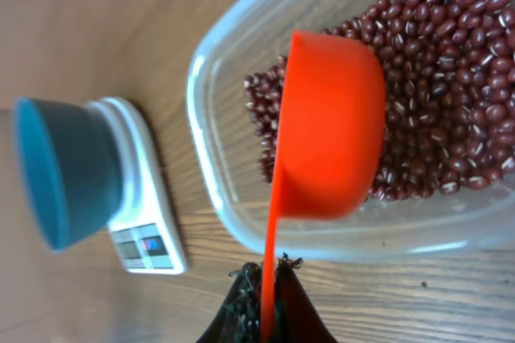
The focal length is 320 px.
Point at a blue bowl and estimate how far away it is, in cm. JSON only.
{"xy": [66, 145], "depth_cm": 29.3}
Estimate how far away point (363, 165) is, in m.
0.10
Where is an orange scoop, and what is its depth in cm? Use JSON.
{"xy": [333, 95], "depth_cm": 9.8}
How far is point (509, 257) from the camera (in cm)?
15.1
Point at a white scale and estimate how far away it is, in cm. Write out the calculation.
Location: (141, 225)
Opposite edges: (106, 98), (155, 272)
Size in the image = √((155 - 106)² + (272 - 98)²) = 181 px
Real size ≈ 21.2 cm
Depth = focal length × real size / size in the image = 320 × 21.2 / 181 = 37.5 cm
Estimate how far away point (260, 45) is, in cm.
16.4
